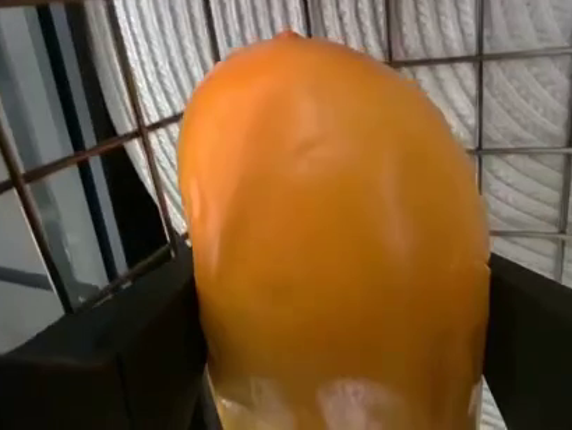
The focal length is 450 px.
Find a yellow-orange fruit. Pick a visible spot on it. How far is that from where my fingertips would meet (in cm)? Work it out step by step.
Where the fingertips would meet: pixel (338, 261), depth: about 11.0 cm
Yellow-orange fruit: pixel (335, 235), depth: about 7.3 cm
Ahead = object depth - fingertip depth = 7.3 - 11.0 = -3.7 cm
Right of the fingertips: about -0.4 cm
Down from the fingertips: about -1.1 cm
Total distance = sqrt(ahead^2 + right^2 + down^2) = sqrt((-3.7)^2 + (-0.4)^2 + (-1.1)^2) = 3.9 cm
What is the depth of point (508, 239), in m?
0.146
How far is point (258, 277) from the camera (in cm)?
7.6
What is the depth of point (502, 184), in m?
0.140
